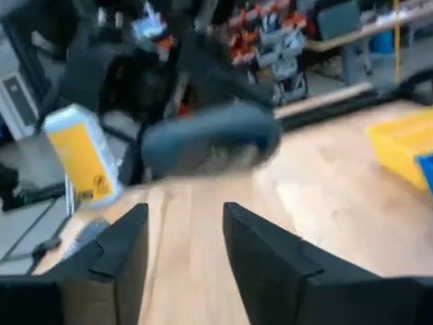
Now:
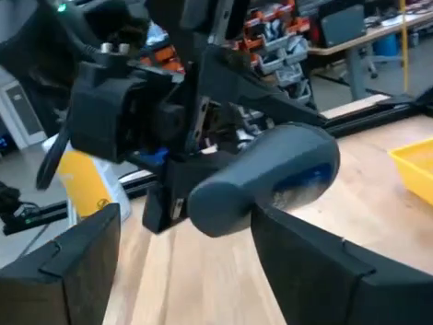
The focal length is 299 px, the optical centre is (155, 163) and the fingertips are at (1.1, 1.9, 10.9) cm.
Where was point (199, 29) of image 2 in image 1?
[187, 13]
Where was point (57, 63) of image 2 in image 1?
[57, 28]
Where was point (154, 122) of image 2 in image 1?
[138, 91]
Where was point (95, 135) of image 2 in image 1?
[83, 89]
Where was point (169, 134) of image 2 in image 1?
[150, 102]
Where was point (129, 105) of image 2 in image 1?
[116, 70]
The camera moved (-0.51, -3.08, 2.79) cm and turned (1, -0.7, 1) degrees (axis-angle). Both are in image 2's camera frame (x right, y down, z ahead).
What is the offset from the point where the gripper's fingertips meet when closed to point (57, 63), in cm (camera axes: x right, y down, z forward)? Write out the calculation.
In image 1: (57, 28)
Lens distortion: small
With the camera's turn undone = (57, 28) rotated by (-1, 0.7, -1) degrees = (59, 36)
Disparity in y = 36 - 63 = -27 px
Pixels from centre = 36 - 163 = -127 px
Depth = (focal length * move down - pixels from centre * move ahead) / disparity = (299 * (-3.08) - (-127) * 2.79) / (-27) = (-920.92 - (-354.33)) / (-27) = -566.59 / (-27) = 21.0 cm
Right of the camera = (x - centre x) * depth / focal length = (57 - 155) * 21.0 / 299 = -6.9 cm
Down from the camera = (y - centre y) * depth / focal length = (63 - 163) * 21.0 / 299 = -7.0 cm
Offset = (right, down, depth) - fingertips = (-6.9, -7.0, 21.0) - (1.1, 1.9, 10.9) = (-8.0, -8.9, 10.1) cm
Is that point where the fingertips would close? no
